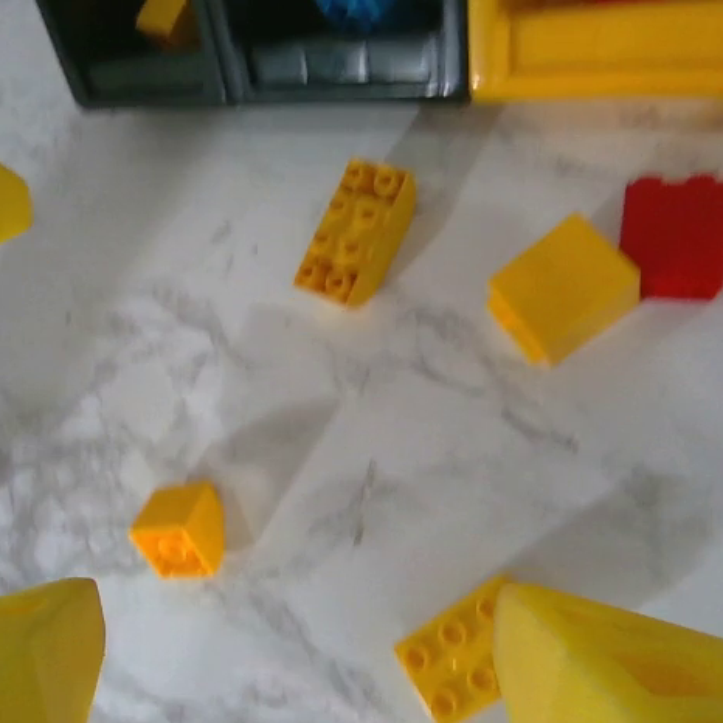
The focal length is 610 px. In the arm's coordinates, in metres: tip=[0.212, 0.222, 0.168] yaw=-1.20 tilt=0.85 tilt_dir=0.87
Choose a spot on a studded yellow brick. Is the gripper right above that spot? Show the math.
Studded yellow brick: pixel (469, 667)
Spot straight below the gripper: (504, 583)
Gap right in the picture ≈ -0.010 m
Gap up in the picture ≈ -0.026 m
Picture right, in the arm's axes = (cos(yaw), sin(yaw)) = (cos(-1.20), sin(-1.20)) = (0.362, -0.932)
Picture up, in the arm's axes = (-sin(yaw), cos(yaw)) = (0.932, 0.362)
Move = gap right * picture right + gap up * picture up = -0.010 * (0.362, -0.932) + (-0.026) * (0.932, 0.362) = (-0.028, 0.000) m
Target = tip + move = (0.212, 0.222) + (-0.028, 0.000) = (0.184, 0.222) m
Distance to move = sqrt((-0.028)^2 + 0.000^2) = 0.028 m
Lined up (within 0.02 m)? 0.028 >= 0.02, so no
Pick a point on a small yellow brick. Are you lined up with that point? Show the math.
Small yellow brick: pixel (180, 528)
Spot straight below the gripper: (504, 583)
Gap right in the picture ≈ -0.125 m
Gap up in the picture ≈ 0.021 m
Picture right, in the arm's axes = (cos(yaw), sin(yaw)) = (cos(-1.20), sin(-1.20)) = (0.362, -0.932)
Picture up, in the arm's axes = (-sin(yaw), cos(yaw)) = (0.932, 0.362)
Move = gap right * picture right + gap up * picture up = -0.125 * (0.362, -0.932) + 0.021 * (0.932, 0.362) = (-0.026, 0.124) m
Target = tip + move = (0.212, 0.222) + (-0.026, 0.124) = (0.186, 0.346) m
Distance to move = sqrt((-0.026)^2 + 0.124^2) = 0.127 m
Lined up (within 0.02 m)? 0.127 >= 0.02, so no
